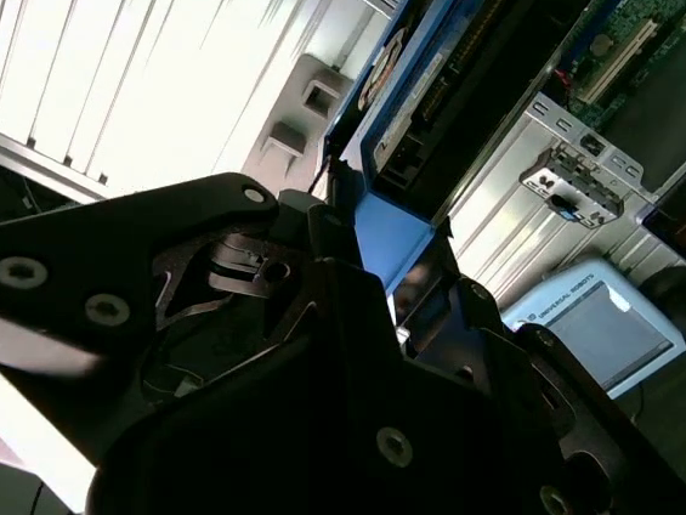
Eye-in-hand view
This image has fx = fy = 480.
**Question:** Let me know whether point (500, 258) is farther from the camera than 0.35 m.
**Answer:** Yes

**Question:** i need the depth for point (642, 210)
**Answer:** 0.551 m

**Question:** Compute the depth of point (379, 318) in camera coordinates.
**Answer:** 0.088 m

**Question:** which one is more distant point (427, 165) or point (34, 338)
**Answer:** Point (427, 165)

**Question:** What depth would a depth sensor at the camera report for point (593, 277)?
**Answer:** 0.560 m

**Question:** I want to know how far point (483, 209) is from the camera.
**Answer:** 0.555 m

